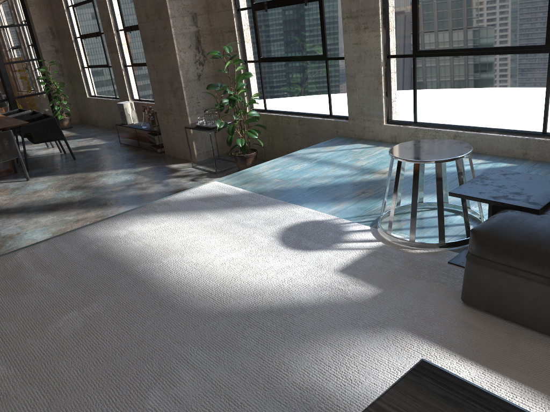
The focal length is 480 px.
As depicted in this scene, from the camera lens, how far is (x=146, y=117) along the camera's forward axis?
7.74m

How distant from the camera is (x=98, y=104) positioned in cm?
1040

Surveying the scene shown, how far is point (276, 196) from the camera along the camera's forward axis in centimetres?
366

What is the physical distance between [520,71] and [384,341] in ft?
9.09

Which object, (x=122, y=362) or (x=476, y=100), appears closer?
(x=122, y=362)

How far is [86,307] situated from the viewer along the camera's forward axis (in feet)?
7.98

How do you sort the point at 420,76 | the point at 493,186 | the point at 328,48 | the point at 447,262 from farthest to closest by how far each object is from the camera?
the point at 328,48
the point at 420,76
the point at 447,262
the point at 493,186

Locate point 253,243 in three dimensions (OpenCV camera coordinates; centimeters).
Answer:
(-13, 23, 291)

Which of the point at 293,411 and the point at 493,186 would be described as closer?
the point at 293,411

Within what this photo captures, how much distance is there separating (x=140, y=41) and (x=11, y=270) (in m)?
6.12

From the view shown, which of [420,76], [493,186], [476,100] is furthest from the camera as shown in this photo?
[420,76]

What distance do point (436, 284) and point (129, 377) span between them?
142 centimetres

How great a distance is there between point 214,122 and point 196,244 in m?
3.24

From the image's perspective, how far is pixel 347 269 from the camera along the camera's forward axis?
2491mm

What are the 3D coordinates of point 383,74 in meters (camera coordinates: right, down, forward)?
(1.04, -1.26, 4.56)

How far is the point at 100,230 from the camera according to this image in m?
3.43

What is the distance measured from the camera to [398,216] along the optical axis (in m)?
3.03

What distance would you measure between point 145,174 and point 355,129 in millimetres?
2991

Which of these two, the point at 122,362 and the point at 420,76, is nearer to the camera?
the point at 122,362

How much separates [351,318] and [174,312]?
844 millimetres

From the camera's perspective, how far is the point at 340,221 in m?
3.06

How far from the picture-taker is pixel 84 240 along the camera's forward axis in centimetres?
329

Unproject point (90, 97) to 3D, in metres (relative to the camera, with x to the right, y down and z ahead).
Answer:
(-4.13, -2.44, 10.67)
